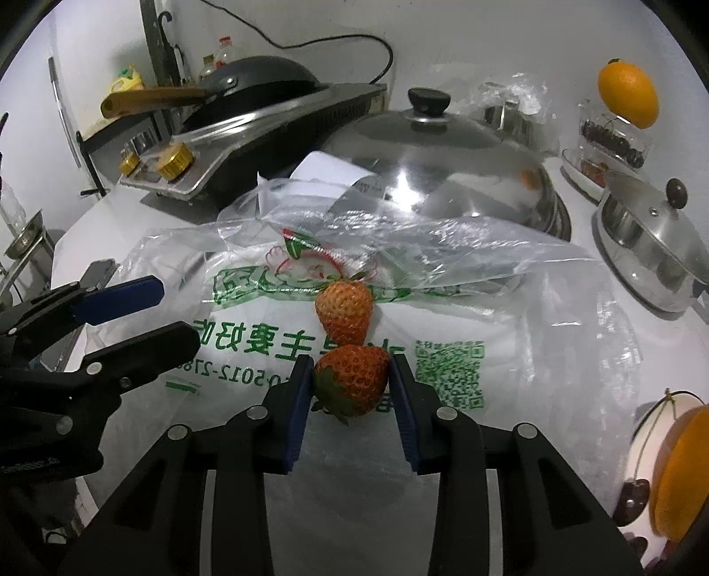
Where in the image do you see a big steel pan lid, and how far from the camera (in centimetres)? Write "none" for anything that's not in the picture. (x=442, y=163), 18.6 cm
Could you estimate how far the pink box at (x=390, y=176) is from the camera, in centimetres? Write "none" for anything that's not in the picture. none
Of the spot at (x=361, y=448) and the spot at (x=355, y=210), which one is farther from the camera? The spot at (x=355, y=210)
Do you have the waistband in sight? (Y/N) N
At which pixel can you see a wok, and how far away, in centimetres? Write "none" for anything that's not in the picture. (x=247, y=89), 32.3 cm
